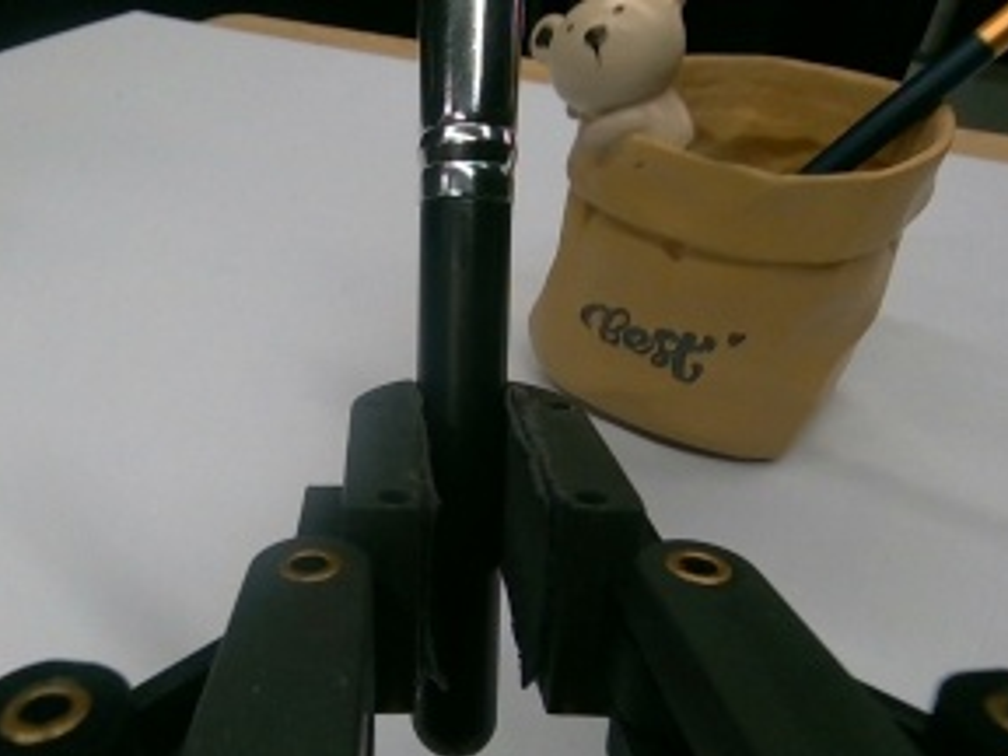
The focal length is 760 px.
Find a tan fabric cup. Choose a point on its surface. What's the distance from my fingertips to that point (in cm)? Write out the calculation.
Where the fingertips would meet: at (453, 463), depth ~ 11.2 cm
Tan fabric cup: at (708, 306), depth ~ 16.7 cm
Ahead = object depth - fingertip depth = 16.7 - 11.2 = 5.5 cm
Right of the fingertips ~ 6.0 cm
Down from the fingertips ~ -3.1 cm
Straight-line distance = sqrt(ahead**2 + right**2 + down**2) = sqrt(5.5**2 + 6.0**2 + (-3.1)**2) = 8.7 cm
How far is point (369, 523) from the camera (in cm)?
7.2
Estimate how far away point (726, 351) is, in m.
0.171
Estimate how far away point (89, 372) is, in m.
0.242
